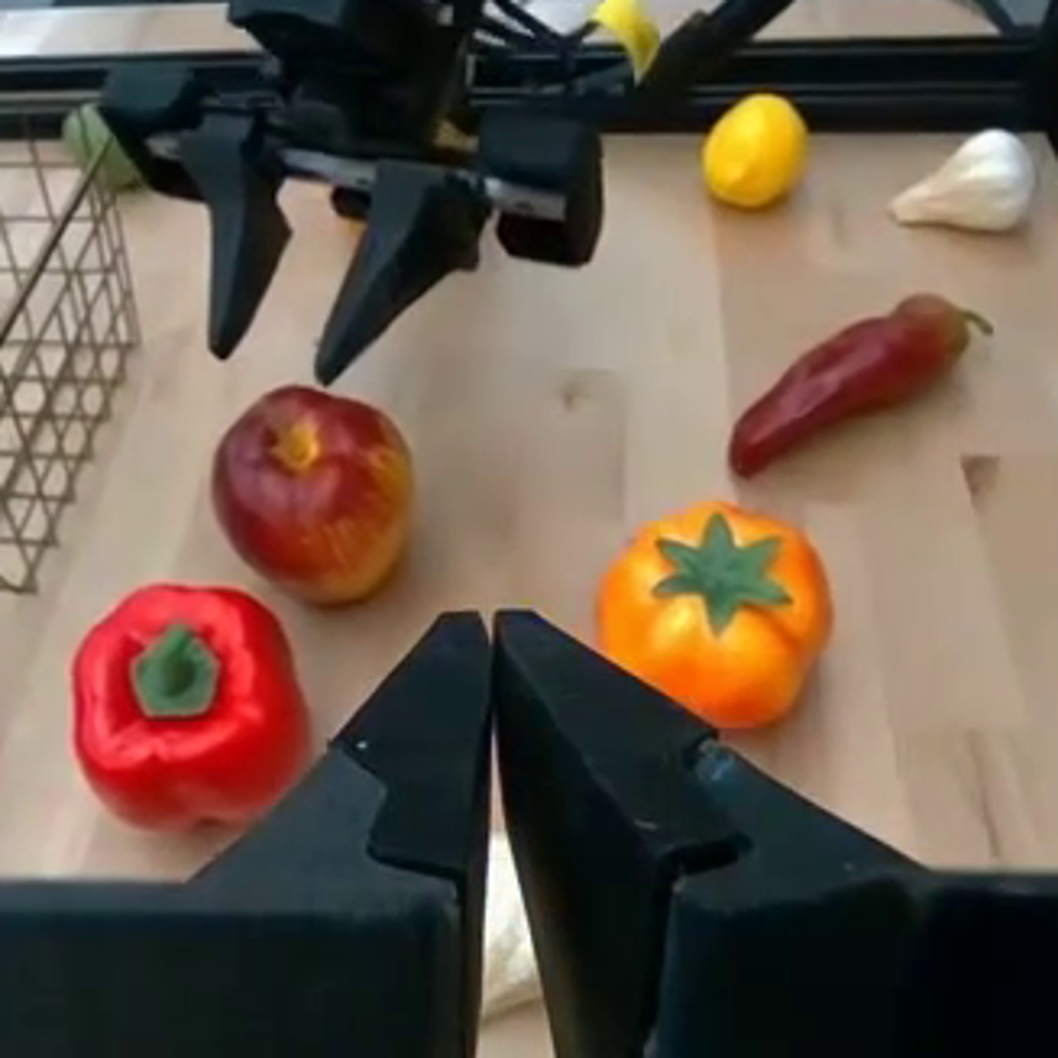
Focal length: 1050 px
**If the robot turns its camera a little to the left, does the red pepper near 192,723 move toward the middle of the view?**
yes

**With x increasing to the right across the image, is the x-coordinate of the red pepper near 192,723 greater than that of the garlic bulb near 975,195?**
no

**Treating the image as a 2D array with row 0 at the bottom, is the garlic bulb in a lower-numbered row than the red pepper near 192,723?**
no

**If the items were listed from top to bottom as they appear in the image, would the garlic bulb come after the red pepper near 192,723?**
no

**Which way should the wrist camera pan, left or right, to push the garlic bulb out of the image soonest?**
left

